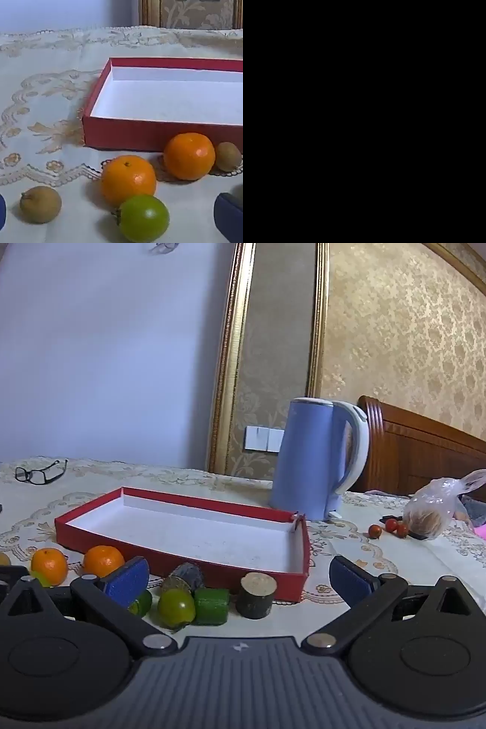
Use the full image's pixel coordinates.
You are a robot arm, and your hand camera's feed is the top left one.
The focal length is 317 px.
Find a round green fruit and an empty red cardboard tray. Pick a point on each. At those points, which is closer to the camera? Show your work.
Round green fruit: at (143, 219), depth ≈ 19.4 cm
Empty red cardboard tray: at (225, 134), depth ≈ 27.3 cm
Depths: 19.4 < 27.3
Answer: round green fruit
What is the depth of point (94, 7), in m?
1.025
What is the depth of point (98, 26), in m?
1.055
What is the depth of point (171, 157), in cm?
25.6
